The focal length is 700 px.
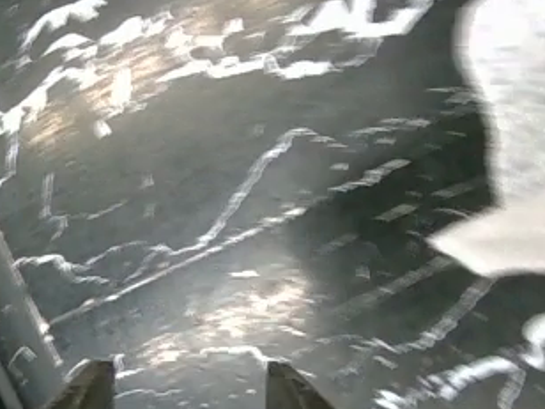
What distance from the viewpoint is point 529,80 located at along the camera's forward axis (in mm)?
218

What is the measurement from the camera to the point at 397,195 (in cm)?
24.2

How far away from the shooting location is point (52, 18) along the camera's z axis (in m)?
0.267

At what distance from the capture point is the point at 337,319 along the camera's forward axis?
24.9cm

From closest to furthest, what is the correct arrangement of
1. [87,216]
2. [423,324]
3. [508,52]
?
[508,52]
[423,324]
[87,216]

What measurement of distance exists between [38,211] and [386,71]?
14.4 cm

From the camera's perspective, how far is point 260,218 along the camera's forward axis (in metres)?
0.254

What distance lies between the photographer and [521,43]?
0.215 m

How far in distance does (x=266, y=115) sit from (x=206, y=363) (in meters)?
0.095

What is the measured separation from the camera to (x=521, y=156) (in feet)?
0.763

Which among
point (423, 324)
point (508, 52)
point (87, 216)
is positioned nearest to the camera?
point (508, 52)

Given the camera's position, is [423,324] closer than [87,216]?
Yes

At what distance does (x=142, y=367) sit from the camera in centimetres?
26.8

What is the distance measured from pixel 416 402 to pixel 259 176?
0.098 m

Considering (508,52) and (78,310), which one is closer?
(508,52)

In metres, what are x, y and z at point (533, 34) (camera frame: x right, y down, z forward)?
(0.073, -0.047, 0.212)

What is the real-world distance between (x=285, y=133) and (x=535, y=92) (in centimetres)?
8.0

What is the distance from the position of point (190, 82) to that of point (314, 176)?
0.057 metres

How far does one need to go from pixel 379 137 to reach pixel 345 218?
3.0cm

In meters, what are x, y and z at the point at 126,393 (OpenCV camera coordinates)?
(-0.059, 0.077, 0.271)

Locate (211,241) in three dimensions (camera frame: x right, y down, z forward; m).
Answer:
(-0.023, 0.014, 0.258)

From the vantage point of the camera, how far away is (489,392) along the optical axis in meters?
0.239

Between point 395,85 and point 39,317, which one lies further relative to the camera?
point 39,317
